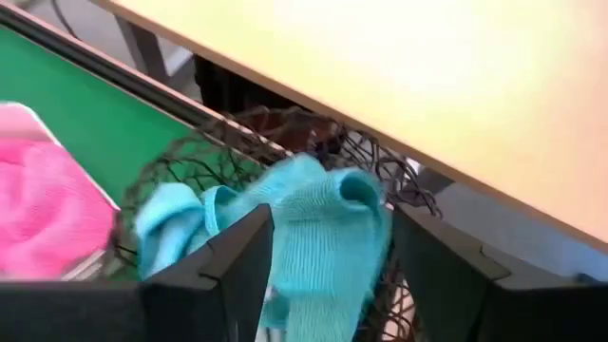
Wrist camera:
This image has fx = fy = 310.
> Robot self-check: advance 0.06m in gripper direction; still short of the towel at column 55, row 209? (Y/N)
Y
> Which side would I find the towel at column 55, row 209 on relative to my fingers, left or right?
left
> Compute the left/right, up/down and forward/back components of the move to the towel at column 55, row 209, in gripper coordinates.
left: 0.226m, down: 0.069m, forward: 0.139m
